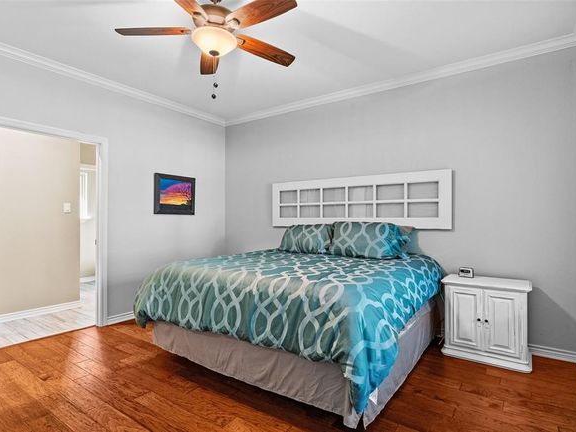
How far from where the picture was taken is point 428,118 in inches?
139

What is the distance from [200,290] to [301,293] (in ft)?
2.76

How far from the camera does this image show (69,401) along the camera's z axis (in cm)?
220

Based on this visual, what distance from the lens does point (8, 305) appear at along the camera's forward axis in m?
4.02

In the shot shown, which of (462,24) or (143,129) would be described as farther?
(143,129)

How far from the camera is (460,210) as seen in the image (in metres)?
3.31

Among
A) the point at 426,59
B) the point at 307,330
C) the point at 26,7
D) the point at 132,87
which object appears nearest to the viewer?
the point at 307,330

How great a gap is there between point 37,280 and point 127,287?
4.27ft

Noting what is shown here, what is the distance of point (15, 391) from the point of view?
2.32m

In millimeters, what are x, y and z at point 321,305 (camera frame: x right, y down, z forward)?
(188, 496, 1912)

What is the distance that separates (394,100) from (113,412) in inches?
144

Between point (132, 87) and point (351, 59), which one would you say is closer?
point (351, 59)

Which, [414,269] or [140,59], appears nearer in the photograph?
[414,269]

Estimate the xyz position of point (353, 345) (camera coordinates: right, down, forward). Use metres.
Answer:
(0.33, 0.65, 1.72)

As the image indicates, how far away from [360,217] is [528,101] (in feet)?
6.15

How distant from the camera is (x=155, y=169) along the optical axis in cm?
425

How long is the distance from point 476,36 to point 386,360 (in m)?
2.66

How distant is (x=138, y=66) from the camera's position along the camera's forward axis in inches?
134

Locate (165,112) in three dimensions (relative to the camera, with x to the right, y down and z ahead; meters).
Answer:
(-1.54, -1.31, 4.36)

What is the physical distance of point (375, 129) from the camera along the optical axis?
152 inches

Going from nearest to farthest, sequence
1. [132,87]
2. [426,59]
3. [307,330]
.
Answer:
[307,330]
[426,59]
[132,87]

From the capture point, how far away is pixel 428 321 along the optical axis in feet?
9.80

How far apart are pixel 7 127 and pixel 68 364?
2122 millimetres
